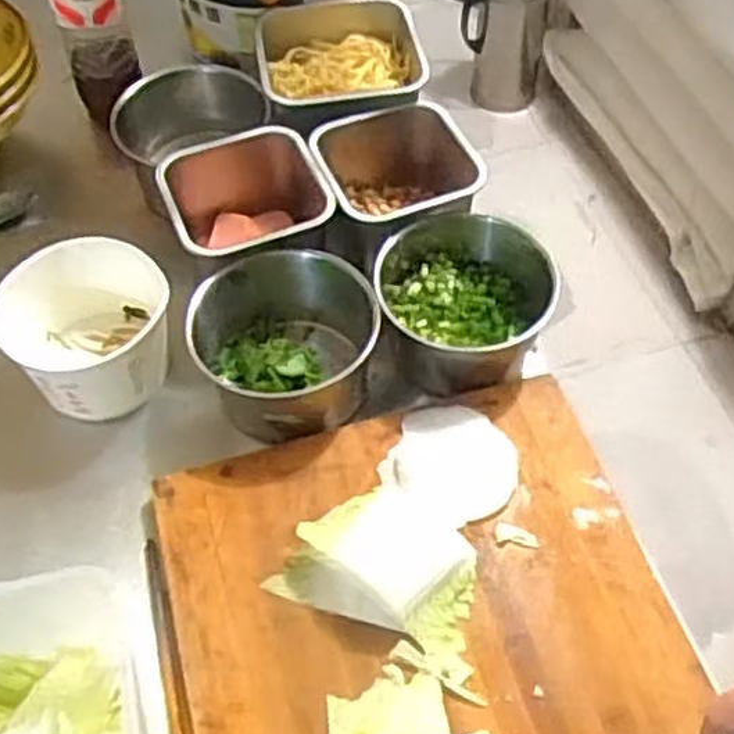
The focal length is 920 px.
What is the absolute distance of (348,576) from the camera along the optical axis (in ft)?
1.896

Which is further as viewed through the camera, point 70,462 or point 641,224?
point 641,224

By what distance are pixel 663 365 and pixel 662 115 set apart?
51.0 cm

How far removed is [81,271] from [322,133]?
0.712 ft

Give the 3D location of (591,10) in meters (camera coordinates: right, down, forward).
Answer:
(0.493, -0.782, 1.979)

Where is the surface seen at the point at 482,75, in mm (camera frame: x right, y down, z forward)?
(277, -698, 2178)

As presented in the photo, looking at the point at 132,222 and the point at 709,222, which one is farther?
the point at 709,222

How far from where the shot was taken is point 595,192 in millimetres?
2016

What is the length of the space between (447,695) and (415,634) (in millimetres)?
40

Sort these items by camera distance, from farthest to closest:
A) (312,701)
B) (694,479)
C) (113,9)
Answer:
1. (694,479)
2. (113,9)
3. (312,701)

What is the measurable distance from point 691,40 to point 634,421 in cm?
71.1

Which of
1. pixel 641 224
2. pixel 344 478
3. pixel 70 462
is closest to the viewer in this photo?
pixel 344 478

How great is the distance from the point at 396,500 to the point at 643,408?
116.3 cm

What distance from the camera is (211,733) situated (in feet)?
1.799

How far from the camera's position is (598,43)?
6.578 feet

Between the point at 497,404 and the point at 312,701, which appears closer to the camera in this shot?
the point at 312,701

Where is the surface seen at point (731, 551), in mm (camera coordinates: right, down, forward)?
(626, 316, 1569)

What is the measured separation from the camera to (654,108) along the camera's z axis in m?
1.841

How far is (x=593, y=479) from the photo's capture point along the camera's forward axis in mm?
639

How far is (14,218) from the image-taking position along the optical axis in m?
0.811

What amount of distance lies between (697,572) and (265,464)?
113.6 cm

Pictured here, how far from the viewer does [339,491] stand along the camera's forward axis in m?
0.638

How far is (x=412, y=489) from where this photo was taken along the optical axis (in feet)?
2.067
